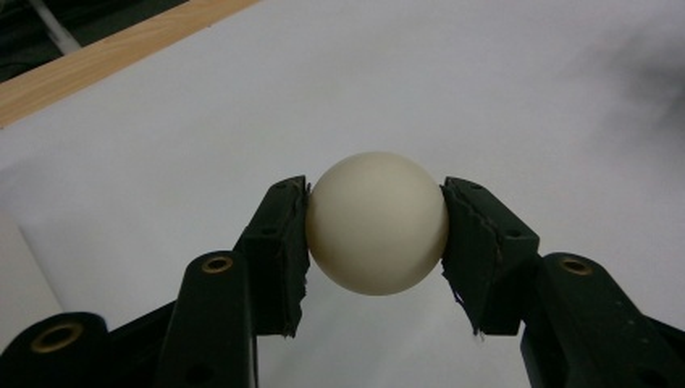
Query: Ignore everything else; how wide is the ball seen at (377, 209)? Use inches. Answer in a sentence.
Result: The ball seen at (377, 209) is approximately 1.3 inches in width.
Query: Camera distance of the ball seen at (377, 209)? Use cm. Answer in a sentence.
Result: Looking through the camera, the ball seen at (377, 209) is about 7.6 centimeters away.
